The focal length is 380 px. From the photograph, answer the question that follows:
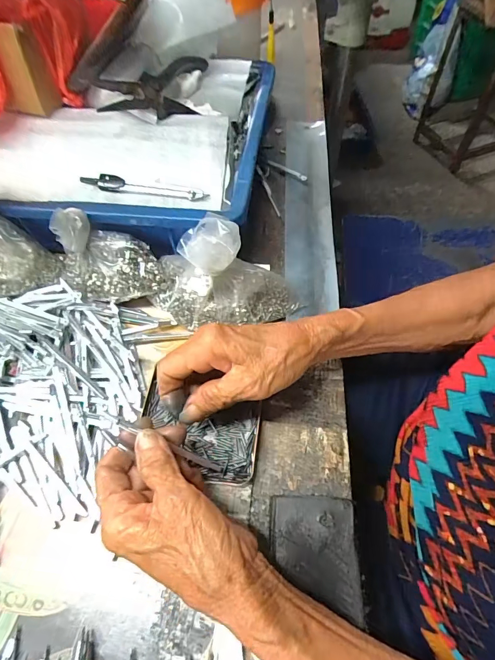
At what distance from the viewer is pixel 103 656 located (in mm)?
238

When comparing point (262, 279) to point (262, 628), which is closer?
point (262, 628)

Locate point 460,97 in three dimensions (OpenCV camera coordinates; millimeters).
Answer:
(935, -1017, 1661)

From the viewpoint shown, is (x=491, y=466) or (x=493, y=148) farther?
(x=493, y=148)

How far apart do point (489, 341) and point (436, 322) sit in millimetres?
43

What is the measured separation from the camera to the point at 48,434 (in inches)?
11.88

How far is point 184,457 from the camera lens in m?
0.25

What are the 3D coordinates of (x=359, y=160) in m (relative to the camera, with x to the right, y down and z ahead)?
(0.439, -0.665, 1.490)

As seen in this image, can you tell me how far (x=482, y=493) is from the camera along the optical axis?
0.24 meters

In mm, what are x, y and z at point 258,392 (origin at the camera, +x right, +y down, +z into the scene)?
(7, 40, 243)

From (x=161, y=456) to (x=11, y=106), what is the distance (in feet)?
1.24

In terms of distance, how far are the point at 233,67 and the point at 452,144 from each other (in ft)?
4.95

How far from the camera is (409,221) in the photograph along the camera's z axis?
1162 mm

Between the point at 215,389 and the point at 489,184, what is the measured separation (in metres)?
1.60

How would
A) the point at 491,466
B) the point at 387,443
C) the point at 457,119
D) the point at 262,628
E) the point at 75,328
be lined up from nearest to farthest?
the point at 262,628
the point at 491,466
the point at 75,328
the point at 387,443
the point at 457,119

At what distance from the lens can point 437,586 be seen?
0.867 feet

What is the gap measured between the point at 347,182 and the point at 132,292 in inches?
50.93

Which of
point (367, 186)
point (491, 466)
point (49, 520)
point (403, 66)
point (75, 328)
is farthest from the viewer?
point (403, 66)

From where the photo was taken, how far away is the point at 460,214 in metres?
1.35

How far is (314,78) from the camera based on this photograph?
1.988ft

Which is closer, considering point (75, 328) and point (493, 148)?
point (75, 328)

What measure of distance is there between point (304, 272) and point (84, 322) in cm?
21.6

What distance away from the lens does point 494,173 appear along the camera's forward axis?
142.4cm
